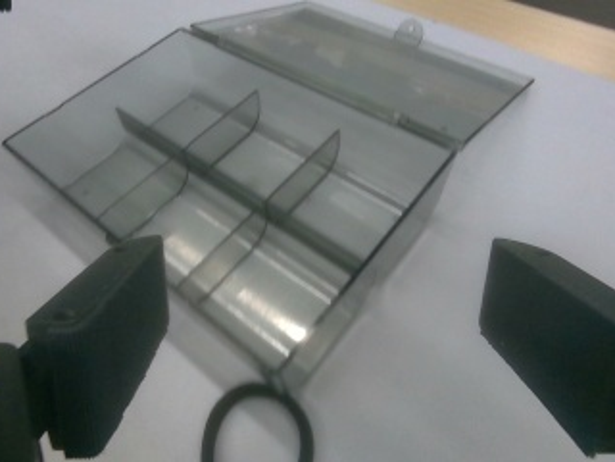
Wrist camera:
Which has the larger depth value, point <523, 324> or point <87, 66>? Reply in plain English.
The farther one is point <87, 66>.

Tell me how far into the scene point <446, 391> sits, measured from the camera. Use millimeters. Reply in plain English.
About 172 millimetres from the camera.

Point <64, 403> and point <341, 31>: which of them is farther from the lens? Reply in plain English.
Point <341, 31>, it's more distant.

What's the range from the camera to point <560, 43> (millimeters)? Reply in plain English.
It's about 337 millimetres away.

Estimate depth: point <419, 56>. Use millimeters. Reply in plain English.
298 millimetres or so.

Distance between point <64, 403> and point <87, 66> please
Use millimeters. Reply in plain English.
My estimate is 318 millimetres.

